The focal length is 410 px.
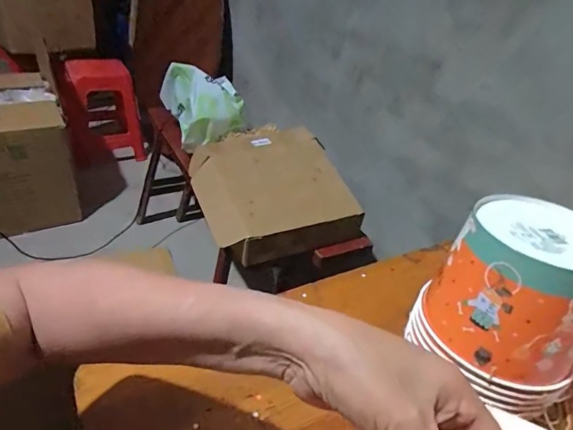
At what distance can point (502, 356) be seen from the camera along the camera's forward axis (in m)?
0.41

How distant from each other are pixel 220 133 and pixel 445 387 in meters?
1.19

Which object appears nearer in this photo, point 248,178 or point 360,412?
point 360,412

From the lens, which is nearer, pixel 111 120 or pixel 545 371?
pixel 545 371

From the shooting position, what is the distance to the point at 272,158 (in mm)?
1049

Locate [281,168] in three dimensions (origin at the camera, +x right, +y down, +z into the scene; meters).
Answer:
(-0.015, -0.118, 1.034)

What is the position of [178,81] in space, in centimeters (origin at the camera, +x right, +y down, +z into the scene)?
(-36.2, -44.6, 134.0)

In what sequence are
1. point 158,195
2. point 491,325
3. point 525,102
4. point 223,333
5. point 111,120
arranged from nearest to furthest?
point 223,333 → point 491,325 → point 525,102 → point 158,195 → point 111,120

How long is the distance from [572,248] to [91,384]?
49.7 cm

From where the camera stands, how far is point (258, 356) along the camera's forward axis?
9.28 inches

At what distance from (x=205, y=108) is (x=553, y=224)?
100.5 centimetres

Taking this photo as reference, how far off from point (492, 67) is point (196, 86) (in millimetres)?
832

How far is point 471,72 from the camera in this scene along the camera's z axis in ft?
3.15

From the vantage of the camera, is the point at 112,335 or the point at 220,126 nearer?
the point at 112,335

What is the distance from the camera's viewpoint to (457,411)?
211mm

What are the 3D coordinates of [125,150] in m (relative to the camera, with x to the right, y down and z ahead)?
(-0.896, -0.358, 2.207)

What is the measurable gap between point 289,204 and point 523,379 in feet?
2.11

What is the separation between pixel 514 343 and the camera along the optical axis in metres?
0.40

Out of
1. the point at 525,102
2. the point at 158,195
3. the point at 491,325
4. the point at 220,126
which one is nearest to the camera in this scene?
the point at 491,325

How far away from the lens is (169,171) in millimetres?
2387

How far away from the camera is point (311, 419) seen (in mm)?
421

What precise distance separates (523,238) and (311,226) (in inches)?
22.14

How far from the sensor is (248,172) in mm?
1005
